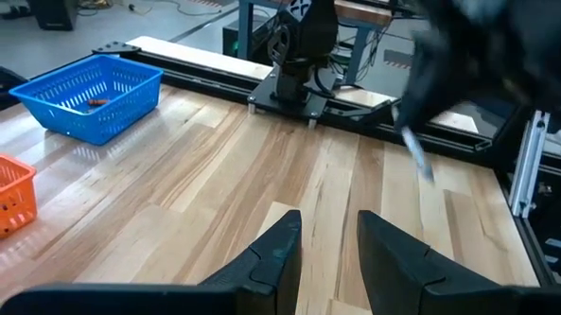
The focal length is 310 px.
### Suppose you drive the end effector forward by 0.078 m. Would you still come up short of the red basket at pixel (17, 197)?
yes

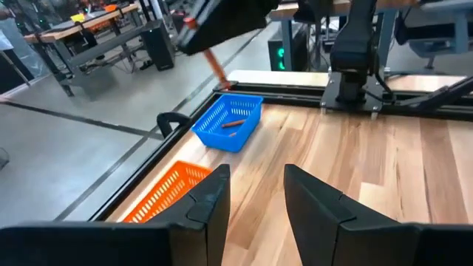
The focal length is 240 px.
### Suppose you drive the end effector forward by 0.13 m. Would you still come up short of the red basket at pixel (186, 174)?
yes

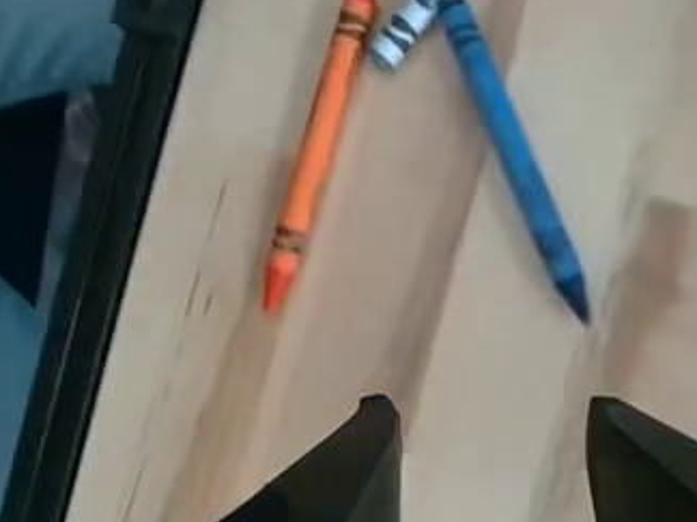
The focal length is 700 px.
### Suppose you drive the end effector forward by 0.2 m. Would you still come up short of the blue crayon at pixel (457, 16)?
no

